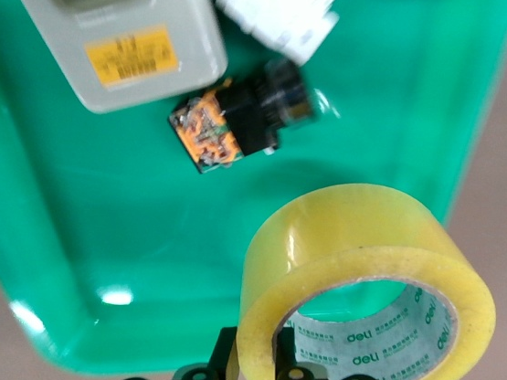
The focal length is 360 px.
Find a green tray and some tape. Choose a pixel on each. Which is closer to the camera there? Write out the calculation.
Green tray: at (115, 246), depth ≈ 23.4 cm
Tape: at (344, 235), depth ≈ 13.1 cm
Depths: 13.1 < 23.4
Closer: tape
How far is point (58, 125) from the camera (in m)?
0.186
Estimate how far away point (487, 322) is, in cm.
14.7
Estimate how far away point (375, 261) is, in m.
0.126
